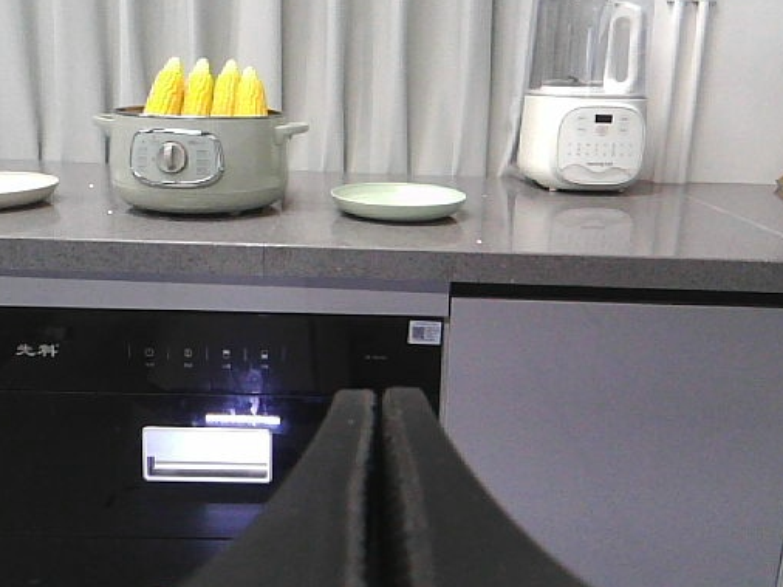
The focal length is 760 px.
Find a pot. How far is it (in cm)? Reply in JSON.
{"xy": [174, 163], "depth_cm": 97.6}
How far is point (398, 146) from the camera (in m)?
1.50
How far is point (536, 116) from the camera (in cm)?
135.3
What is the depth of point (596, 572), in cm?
102.3
